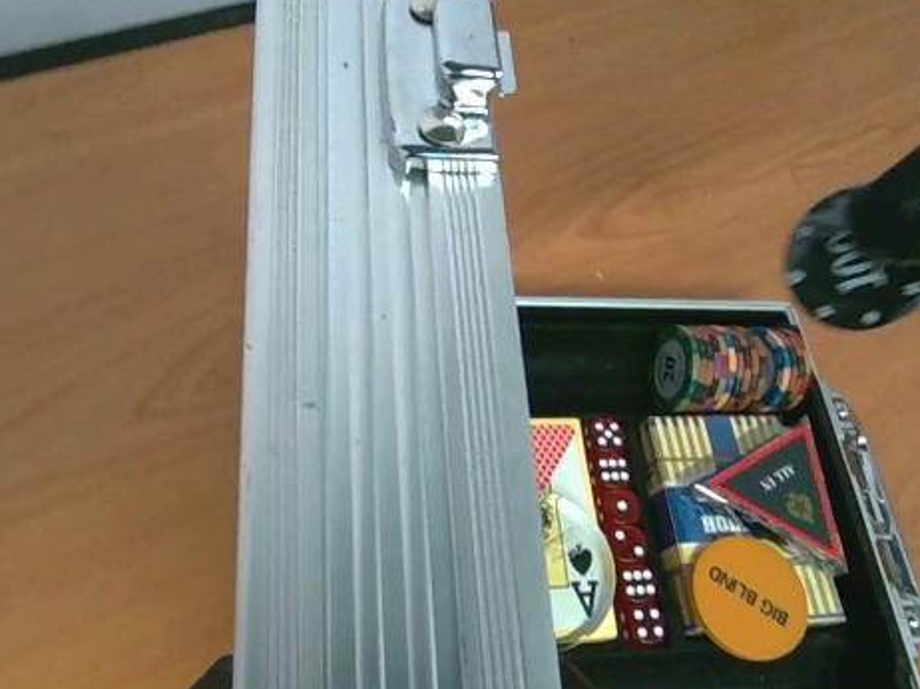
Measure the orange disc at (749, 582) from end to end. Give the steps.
True size: about 4.6 cm
Opposite edges: (749, 538), (749, 660)
Size in the image = 660 - 538 = 122 px
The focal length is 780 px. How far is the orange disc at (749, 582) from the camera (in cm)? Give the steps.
Distance from the camera = focal length * true size / size in the image = 780 * 4.6 / 122 = 29.4 cm
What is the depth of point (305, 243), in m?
0.09
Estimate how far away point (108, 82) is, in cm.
40.3
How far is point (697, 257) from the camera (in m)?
0.41
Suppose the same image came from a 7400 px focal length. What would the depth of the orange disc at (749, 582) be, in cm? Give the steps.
Distance from the camera = focal length * true size / size in the image = 7400 * 4.6 / 122 = 279.0 cm
